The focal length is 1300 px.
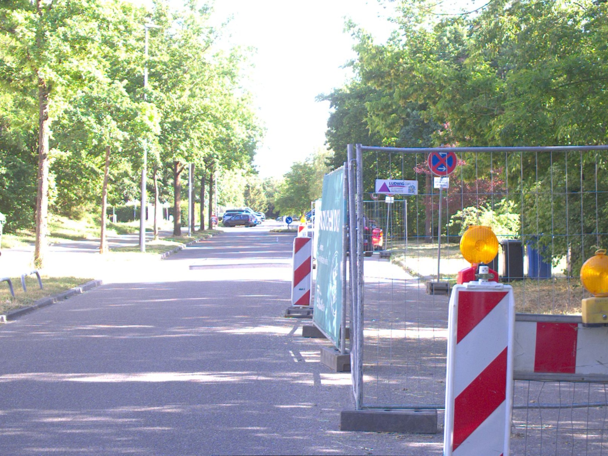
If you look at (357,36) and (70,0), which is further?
(70,0)

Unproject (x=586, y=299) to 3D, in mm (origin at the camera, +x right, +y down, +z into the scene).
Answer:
(4403, 1109, 20292)

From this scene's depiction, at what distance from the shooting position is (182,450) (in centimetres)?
847

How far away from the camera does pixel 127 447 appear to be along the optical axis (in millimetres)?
8603

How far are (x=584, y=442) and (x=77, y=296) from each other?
1723 centimetres

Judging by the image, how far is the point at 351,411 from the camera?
10187 mm

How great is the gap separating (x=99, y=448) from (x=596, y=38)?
10.7m

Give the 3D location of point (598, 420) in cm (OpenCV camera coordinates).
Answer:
(227, 147, 1005)

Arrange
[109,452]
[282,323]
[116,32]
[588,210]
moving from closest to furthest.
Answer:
[109,452] → [282,323] → [588,210] → [116,32]

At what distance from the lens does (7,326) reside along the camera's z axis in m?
18.3

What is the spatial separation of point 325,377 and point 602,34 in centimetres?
745

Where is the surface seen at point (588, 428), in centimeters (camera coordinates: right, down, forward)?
(209, 147, 962)

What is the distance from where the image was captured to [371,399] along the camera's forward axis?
1092 cm

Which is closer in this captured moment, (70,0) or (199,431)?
(199,431)

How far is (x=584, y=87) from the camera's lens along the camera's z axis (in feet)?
49.5

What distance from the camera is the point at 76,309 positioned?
2152 centimetres

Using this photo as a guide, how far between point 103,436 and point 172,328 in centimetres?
839

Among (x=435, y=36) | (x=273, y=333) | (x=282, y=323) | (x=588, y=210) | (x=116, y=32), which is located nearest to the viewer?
(x=273, y=333)

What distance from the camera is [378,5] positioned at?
2395 cm

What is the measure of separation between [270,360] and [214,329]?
12.7 ft

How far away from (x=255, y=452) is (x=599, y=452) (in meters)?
2.30

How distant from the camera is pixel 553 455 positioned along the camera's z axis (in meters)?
8.54

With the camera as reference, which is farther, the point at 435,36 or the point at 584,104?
the point at 435,36
